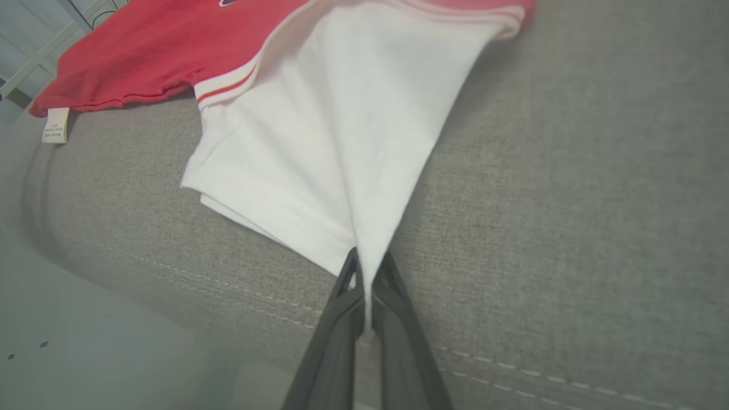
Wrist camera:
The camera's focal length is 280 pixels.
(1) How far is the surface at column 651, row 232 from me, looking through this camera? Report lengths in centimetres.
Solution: 6.0 cm
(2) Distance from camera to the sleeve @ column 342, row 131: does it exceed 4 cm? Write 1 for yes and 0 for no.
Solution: 1
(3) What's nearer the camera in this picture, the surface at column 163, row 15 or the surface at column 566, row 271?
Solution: The surface at column 566, row 271
